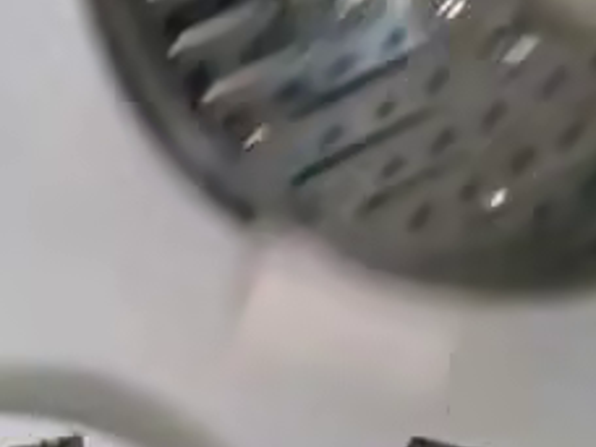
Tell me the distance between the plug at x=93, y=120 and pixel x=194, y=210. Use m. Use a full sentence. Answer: The camera can't see the plug from here.
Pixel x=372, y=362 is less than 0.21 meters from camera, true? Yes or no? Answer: No.
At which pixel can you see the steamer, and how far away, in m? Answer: x=411, y=108, 0.360 meters
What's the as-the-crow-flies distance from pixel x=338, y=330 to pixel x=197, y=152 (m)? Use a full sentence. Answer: Pixel x=338, y=330 and pixel x=197, y=152 sit about 0.199 meters from each other.
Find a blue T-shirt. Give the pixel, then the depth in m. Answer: I can't see the blue T-shirt here.
